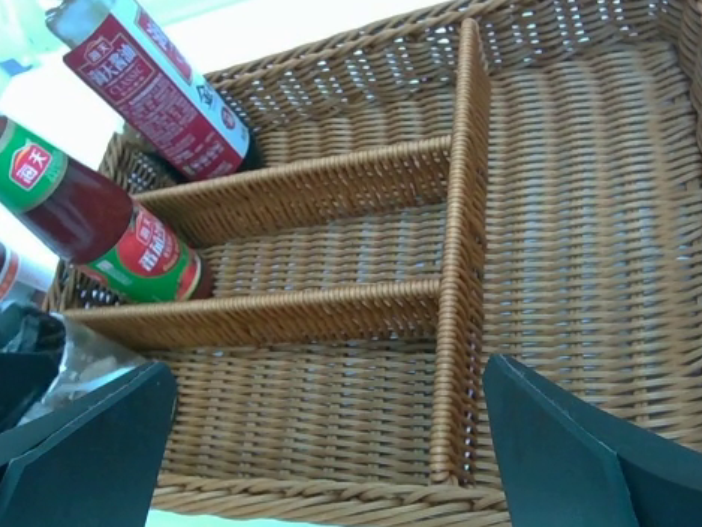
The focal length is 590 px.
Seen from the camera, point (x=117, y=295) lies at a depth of 40.0 cm.
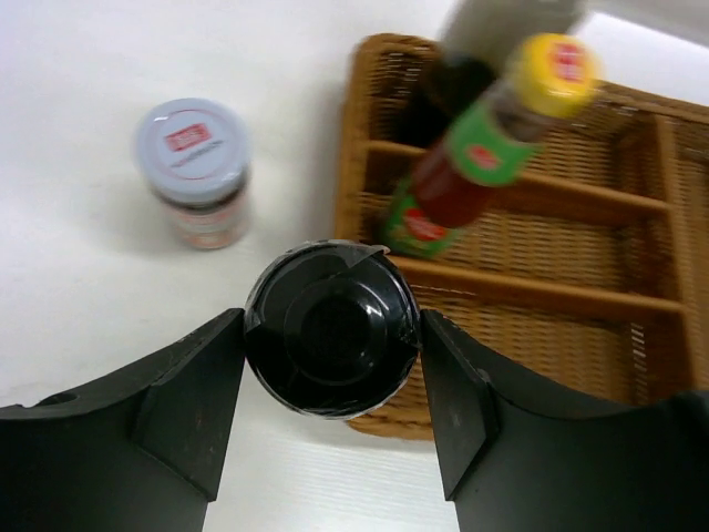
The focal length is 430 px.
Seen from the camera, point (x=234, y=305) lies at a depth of 31.3 cm.
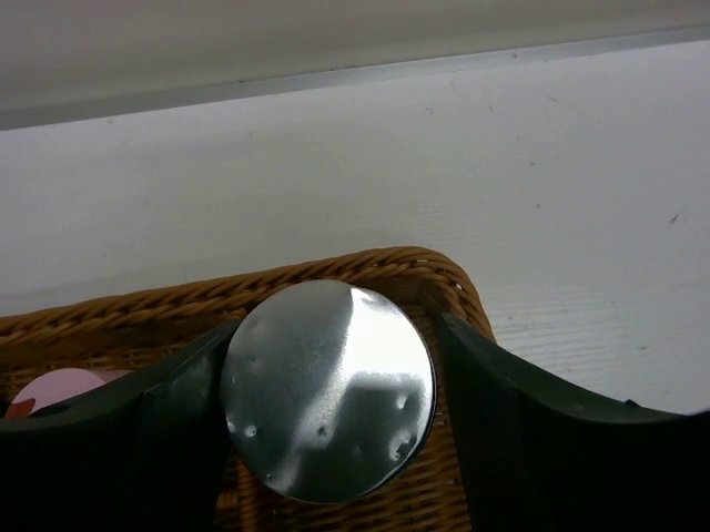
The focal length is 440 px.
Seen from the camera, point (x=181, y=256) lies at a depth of 30.2 cm.
